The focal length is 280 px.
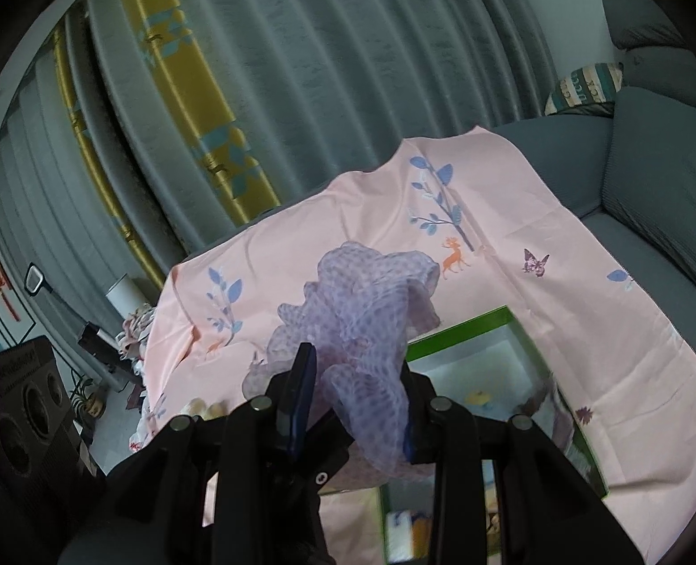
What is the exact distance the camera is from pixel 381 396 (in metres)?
0.09

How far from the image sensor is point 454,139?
1.872 feet

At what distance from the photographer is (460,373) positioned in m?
0.34

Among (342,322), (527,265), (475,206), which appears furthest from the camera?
(475,206)

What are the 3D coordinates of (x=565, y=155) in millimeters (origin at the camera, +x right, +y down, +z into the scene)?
(543, -320, 474)

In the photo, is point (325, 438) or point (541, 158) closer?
point (325, 438)

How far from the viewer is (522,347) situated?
282mm

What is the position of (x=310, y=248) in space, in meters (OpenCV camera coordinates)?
(-0.082, -0.075, 0.601)

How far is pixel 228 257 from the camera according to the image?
0.65 m

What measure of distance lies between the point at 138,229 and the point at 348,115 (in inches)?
38.09

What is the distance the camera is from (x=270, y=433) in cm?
7.0

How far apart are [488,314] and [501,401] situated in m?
0.11

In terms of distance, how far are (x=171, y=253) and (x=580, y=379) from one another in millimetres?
1374

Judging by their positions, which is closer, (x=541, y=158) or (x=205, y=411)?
(x=205, y=411)

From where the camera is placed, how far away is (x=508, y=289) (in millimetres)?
397

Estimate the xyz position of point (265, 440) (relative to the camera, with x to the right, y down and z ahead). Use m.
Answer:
(-0.024, 0.046, 0.068)

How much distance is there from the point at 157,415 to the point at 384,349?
71.5cm

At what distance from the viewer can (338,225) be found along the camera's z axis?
0.58 m

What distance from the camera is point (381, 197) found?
566 millimetres

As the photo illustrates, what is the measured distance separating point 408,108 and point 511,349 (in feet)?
2.85

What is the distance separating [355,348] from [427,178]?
0.50 m

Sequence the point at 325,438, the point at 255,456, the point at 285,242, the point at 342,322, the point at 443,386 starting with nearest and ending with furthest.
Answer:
1. the point at 255,456
2. the point at 325,438
3. the point at 342,322
4. the point at 443,386
5. the point at 285,242

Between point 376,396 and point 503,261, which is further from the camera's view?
point 503,261
